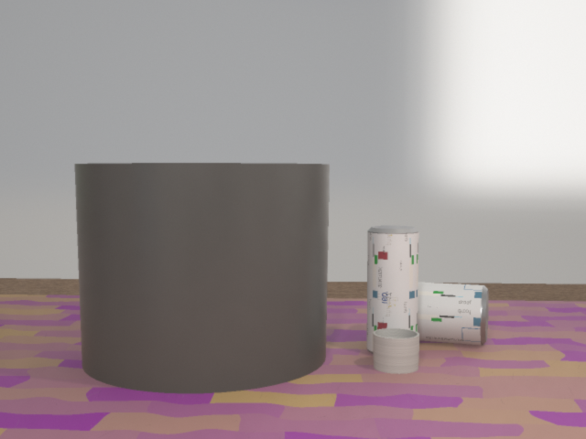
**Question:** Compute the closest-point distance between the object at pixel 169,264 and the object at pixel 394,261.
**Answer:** 43 mm.

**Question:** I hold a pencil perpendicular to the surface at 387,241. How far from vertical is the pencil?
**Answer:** 90°.

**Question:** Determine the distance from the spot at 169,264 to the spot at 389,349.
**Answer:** 225 mm.

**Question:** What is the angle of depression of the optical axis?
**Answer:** 4°.

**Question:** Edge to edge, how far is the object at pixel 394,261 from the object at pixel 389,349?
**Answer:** 7 mm.

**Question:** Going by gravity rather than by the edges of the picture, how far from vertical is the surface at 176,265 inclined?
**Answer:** 1°.

